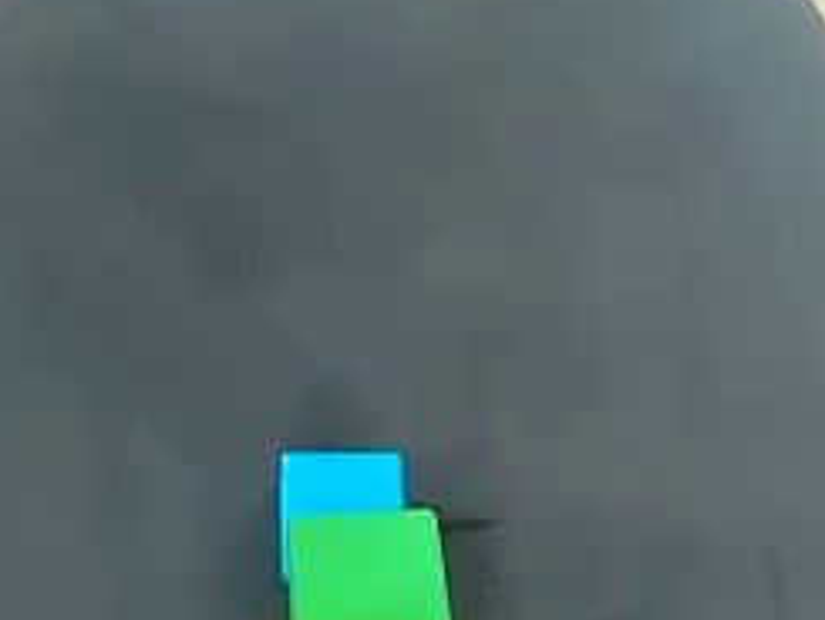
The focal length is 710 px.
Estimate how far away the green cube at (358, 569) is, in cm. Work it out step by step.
Real size ≈ 2.9 cm
Edges: (291, 569), (442, 569)
Size in the image = 442 − 291 = 151 px
Distance = focal length × real size / size in the image = 710 × 2.9 / 151 = 13.6 cm
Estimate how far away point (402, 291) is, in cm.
22.3
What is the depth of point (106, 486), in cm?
18.5
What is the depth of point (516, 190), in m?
0.248
